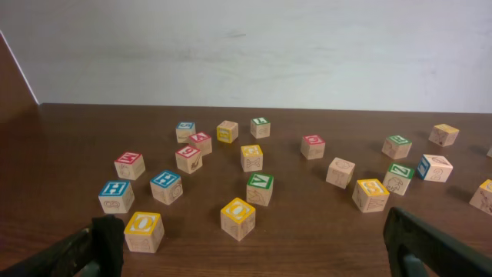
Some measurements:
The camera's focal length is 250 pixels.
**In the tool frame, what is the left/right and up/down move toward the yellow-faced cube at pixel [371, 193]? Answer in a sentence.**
The sideways and vertical offset from the gripper's axis to the yellow-faced cube at pixel [371, 193] is 163 mm to the right and 133 mm down.

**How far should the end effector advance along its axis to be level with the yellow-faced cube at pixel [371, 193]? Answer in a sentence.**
The approach-axis offset between the TCP and the yellow-faced cube at pixel [371, 193] is 187 mm.

